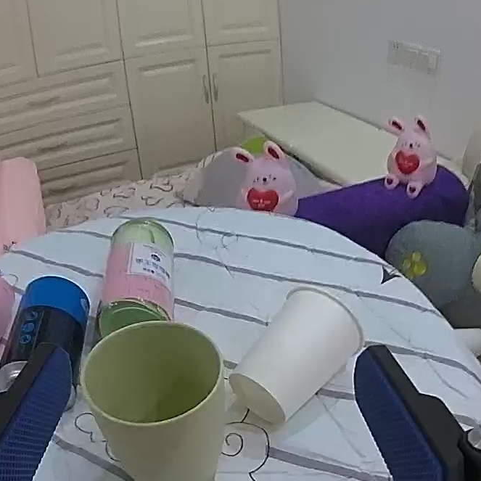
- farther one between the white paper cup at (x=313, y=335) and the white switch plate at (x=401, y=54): the white switch plate
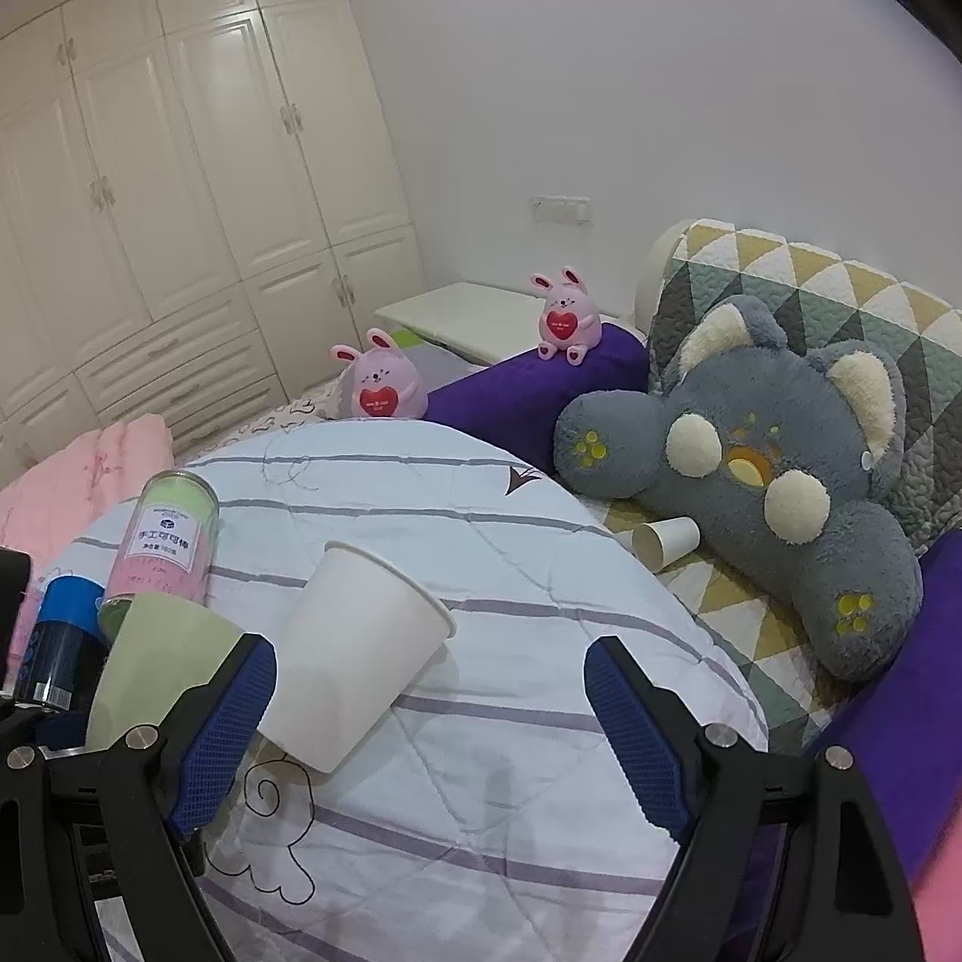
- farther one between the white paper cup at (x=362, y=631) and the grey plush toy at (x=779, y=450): the grey plush toy
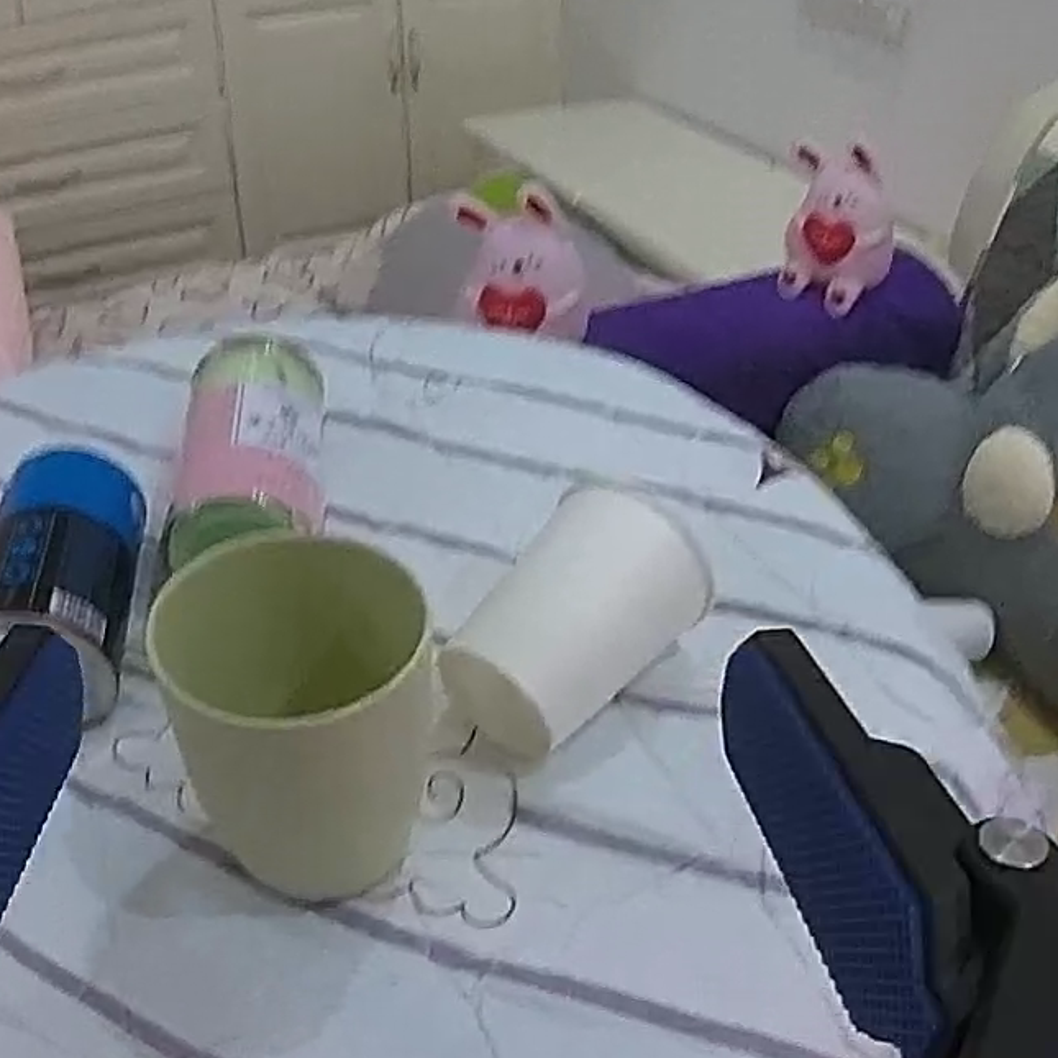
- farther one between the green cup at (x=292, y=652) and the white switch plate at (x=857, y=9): the white switch plate
